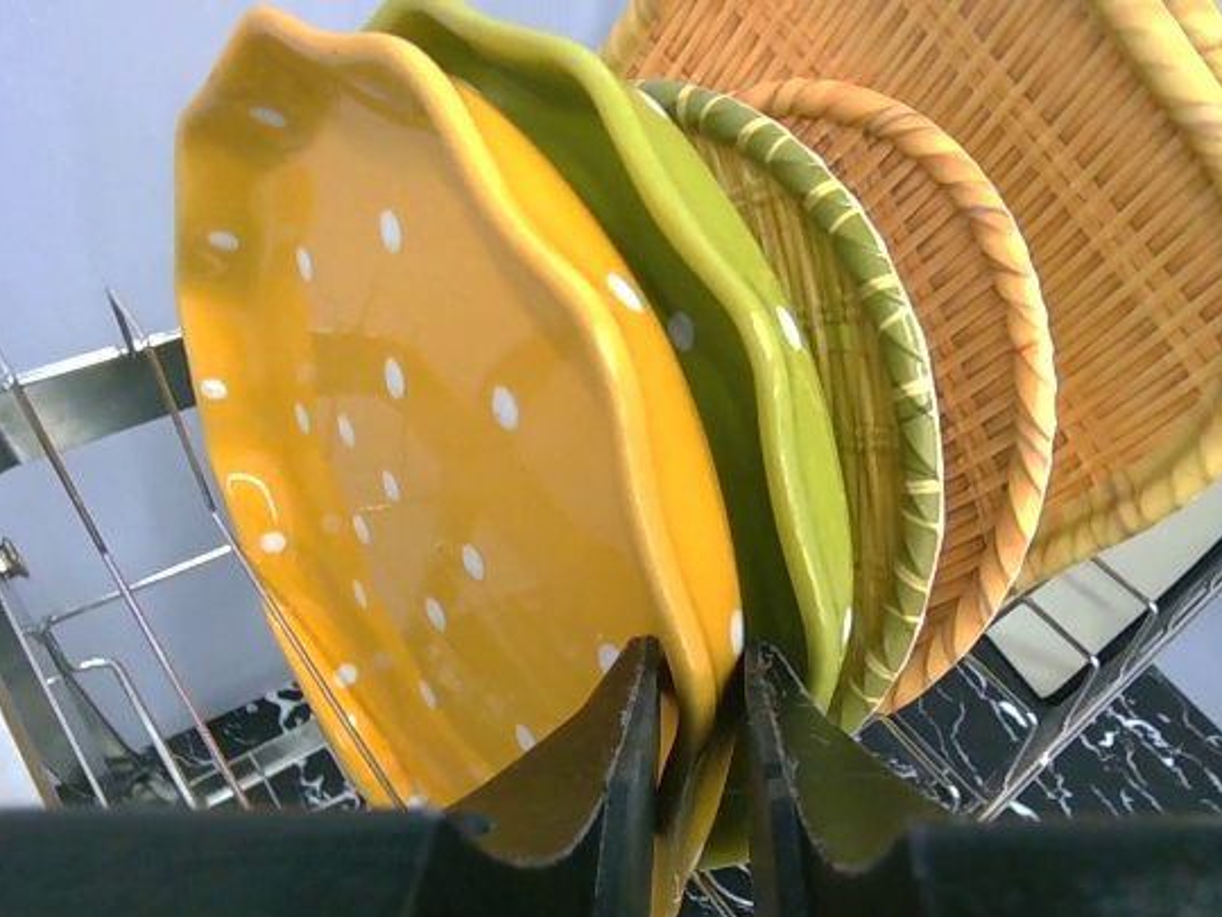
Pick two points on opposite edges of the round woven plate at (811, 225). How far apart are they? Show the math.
Actual size ≈ 11.4 cm
Edge pixels: (750, 107), (913, 647)
Size in the image = √((913 − 750)² + (647 − 107)²) = 564 px
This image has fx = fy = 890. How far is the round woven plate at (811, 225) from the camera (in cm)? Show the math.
Distance = focal length × actual size ÷ size in the image = 890 × 11.4 ÷ 564 = 18.0 cm
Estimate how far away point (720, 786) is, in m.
0.143
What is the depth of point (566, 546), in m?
0.156
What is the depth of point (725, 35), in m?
0.245
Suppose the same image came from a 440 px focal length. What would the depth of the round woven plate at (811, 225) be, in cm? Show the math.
Distance = focal length × actual size ÷ size in the image = 440 × 11.4 ÷ 564 = 8.9 cm
